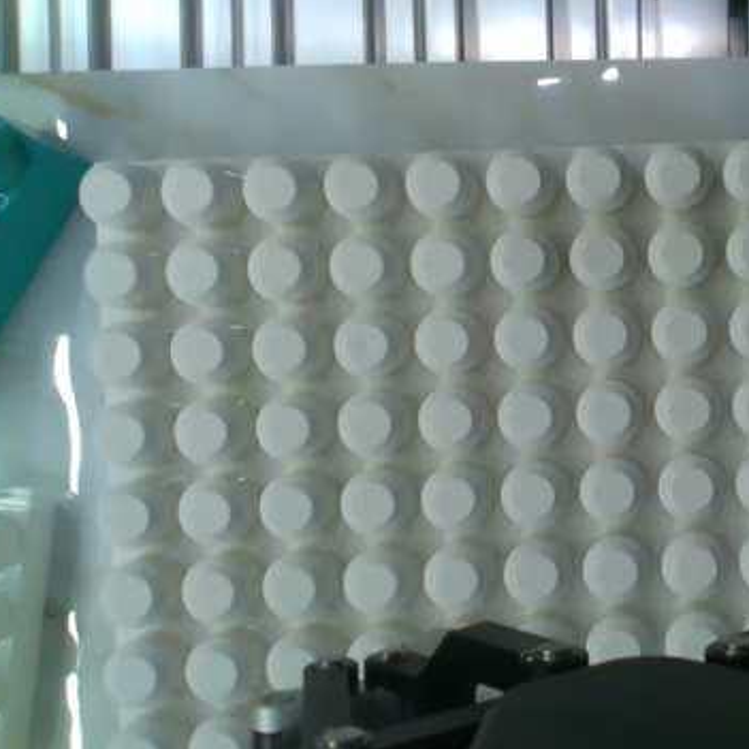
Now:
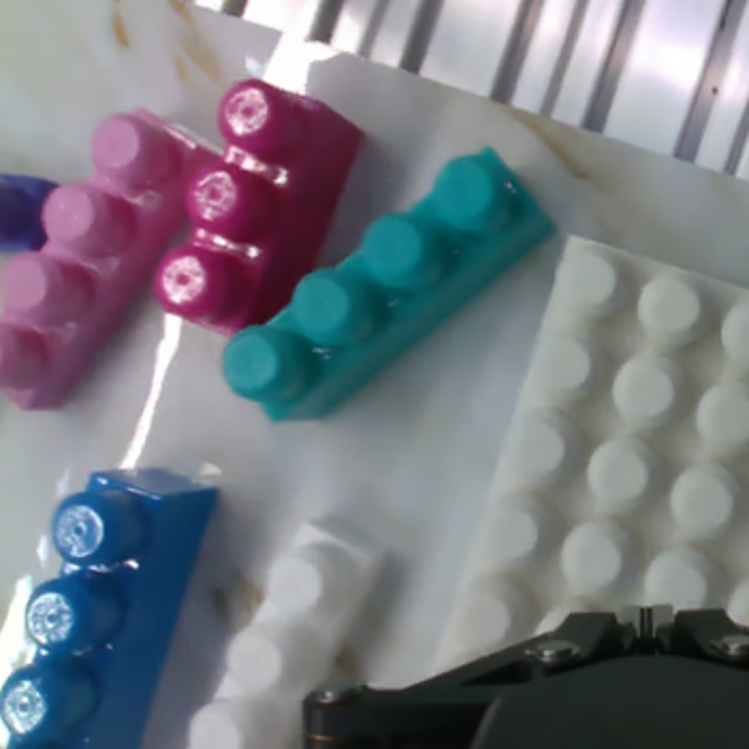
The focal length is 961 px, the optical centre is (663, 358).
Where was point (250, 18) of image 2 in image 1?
out of view
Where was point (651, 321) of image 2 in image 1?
[174, 209]
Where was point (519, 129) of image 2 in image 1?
[36, 91]
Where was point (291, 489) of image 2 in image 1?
out of view
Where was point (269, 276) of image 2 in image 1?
out of view
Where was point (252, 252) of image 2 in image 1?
out of view
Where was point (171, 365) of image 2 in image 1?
out of view
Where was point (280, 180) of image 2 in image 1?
out of view
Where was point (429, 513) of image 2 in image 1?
[80, 456]
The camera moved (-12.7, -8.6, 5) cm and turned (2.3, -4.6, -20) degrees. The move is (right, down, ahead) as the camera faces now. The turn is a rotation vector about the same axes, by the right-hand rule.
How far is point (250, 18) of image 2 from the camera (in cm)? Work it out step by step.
Same point in image 1: out of view, so can't triangulate
Depth ≈ 40.5 cm
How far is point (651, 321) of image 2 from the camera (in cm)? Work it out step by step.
Same point in image 1: (174, 209)
Lens distortion: small
With the camera's turn undone = (174, 209) rotated by (-2.3, 4.6, 20) degrees = (339, 114)
Shift in x = 339 − 651 = -312 px
Pixels from centre = 339 − 663 = -324 px
Depth = (focal length × move right − pixels from centre × move ahead) ÷ shift = (961 × (-12.7) − (-324) × 5) ÷ (-312) = (-12204.7 − (-1620)) ÷ (-312) = -10584.7 ÷ (-312) = 33.9 cm
